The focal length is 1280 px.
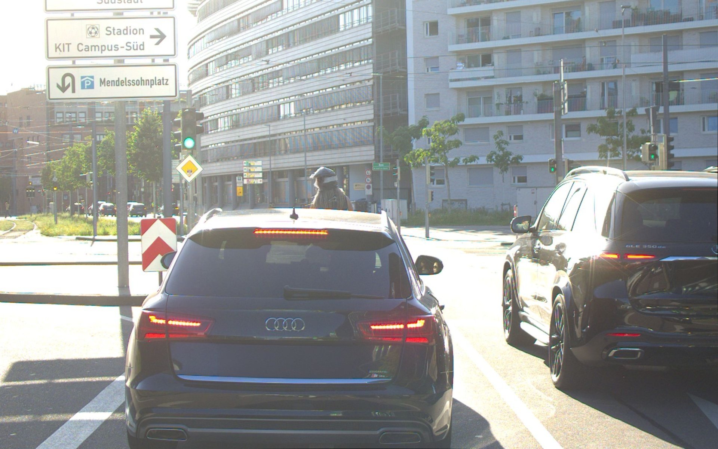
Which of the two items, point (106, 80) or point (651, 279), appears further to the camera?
point (106, 80)

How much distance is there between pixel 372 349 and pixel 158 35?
13522 millimetres

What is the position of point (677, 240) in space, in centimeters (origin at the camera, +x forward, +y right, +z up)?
(933, 234, -15)

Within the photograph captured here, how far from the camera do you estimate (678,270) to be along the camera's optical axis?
9.08m

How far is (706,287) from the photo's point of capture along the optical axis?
9.16 metres

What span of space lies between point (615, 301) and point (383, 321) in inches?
122

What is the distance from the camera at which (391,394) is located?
259 inches

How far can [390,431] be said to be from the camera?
6.50 metres

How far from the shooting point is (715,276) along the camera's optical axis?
9.21m

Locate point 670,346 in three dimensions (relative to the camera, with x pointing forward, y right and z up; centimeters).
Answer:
(912, 223, -89)

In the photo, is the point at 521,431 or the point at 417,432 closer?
the point at 417,432

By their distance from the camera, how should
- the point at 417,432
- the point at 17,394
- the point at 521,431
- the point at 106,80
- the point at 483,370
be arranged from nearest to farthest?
the point at 417,432 < the point at 521,431 < the point at 17,394 < the point at 483,370 < the point at 106,80

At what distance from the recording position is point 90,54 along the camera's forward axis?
19287 millimetres

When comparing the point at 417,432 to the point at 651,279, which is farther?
the point at 651,279

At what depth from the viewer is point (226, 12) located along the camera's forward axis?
1941cm

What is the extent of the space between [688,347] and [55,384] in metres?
5.01

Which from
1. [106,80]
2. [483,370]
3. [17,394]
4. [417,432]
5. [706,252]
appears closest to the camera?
[417,432]

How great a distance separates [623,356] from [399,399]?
10.7ft

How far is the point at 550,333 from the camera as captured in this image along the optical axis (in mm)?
11744

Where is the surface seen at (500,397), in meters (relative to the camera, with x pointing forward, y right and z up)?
(9.96, 1.12, -1.37)

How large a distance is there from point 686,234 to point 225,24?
11.2 meters

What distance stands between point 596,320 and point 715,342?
2.81 feet

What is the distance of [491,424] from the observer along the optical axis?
28.6ft
